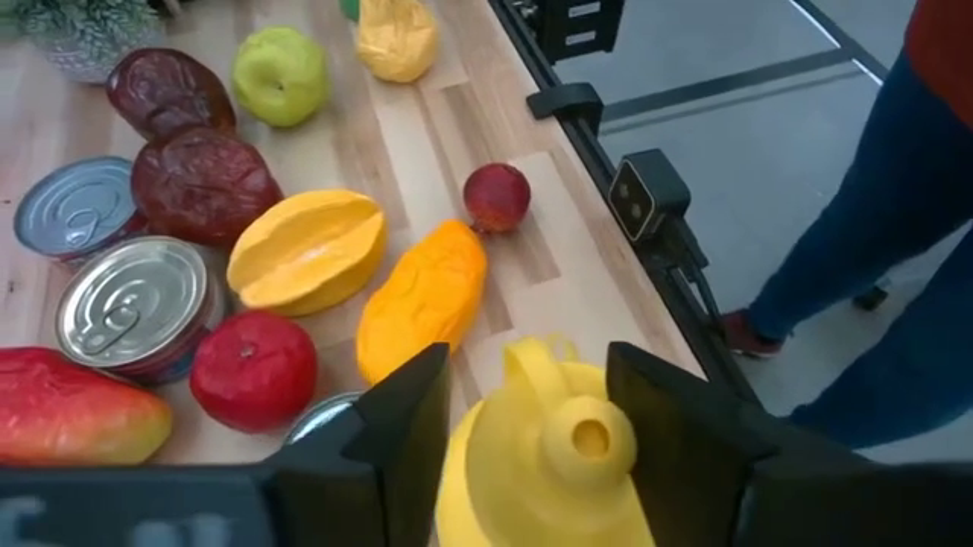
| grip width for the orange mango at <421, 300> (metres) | 0.056 |
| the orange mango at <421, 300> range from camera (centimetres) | 27.9 |
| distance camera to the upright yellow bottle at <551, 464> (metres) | 0.094 |
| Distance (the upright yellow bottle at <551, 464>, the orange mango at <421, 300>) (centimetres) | 19.3 |
